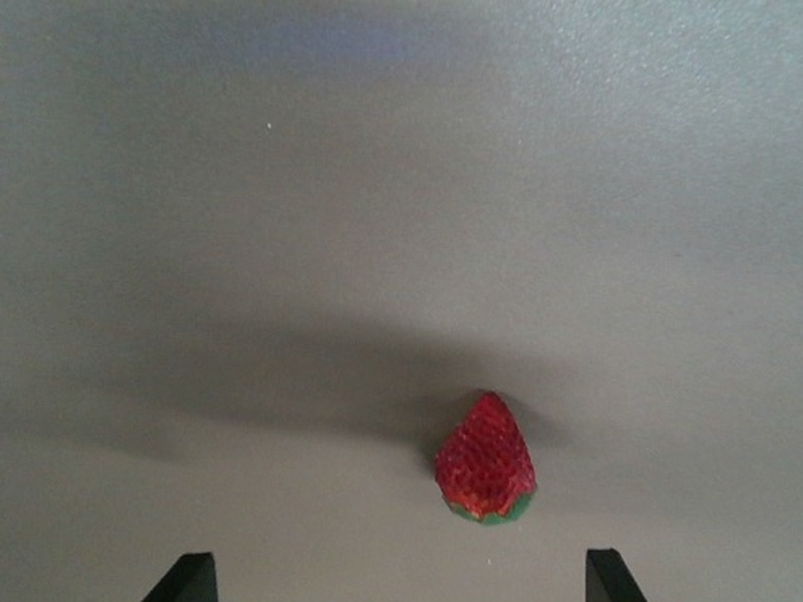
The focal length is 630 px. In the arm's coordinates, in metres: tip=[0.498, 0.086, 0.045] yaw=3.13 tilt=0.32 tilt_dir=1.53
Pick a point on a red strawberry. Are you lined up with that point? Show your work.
Red strawberry: pixel (484, 469)
Going straight down, the gripper lands at: (411, 445)
Gap right in the image ≈ 0.023 m
Gap up in the image ≈ 0.007 m (measured parallel to the ground, though from here the point appears below the landing spot)
Image right, in the arm's axes = (cos(yaw), sin(yaw)) = (cos(3.13), sin(3.13)) = (-1.000, 0.012)
Image up, in the arm's axes = (-sin(yaw), cos(yaw)) = (-0.012, -1.000)
Move = gap right * image right + gap up * image up = 0.023 * (-1.000, 0.012) + 0.007 * (-0.012, -1.000) = (-0.023, -0.007) m
Target = tip + move = (0.498, 0.086) + (-0.023, -0.007) = (0.475, 0.079) m
Distance to move = sqrt((-0.023)^2 + (-0.007)^2) = 0.024 m
Lined up (within 0.02 m)? 0.024 >= 0.02, so no
